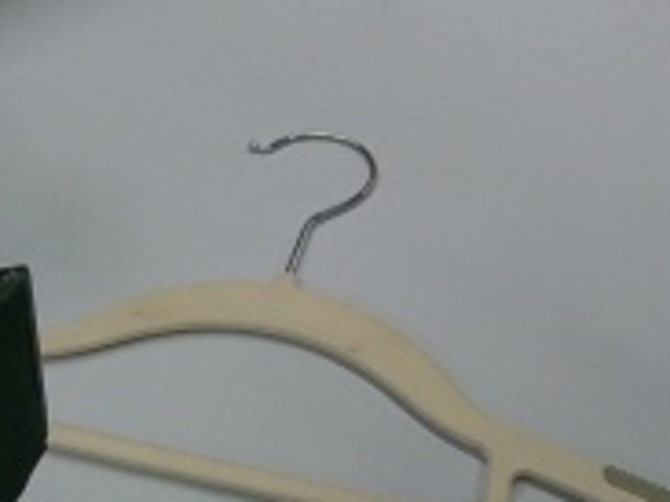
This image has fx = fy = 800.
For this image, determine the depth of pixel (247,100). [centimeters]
Approximately 33 centimeters.
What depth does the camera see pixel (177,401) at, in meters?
The camera is 0.23 meters from pixel (177,401).
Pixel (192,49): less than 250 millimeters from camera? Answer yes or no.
No
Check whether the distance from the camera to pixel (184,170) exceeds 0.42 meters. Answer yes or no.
No
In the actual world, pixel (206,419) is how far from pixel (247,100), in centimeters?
It comes to 15 centimeters.
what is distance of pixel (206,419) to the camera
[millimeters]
Roughly 224 millimeters from the viewpoint.
